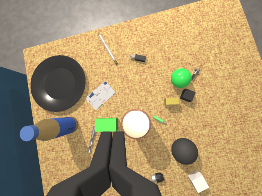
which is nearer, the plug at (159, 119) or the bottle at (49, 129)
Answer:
bottle
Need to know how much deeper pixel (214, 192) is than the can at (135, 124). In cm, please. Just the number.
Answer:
8.5
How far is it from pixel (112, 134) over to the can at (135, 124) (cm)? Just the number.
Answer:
15.1
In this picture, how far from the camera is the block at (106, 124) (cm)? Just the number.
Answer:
37.1
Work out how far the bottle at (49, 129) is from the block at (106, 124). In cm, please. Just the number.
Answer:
13.8
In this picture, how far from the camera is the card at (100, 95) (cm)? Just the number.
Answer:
41.6
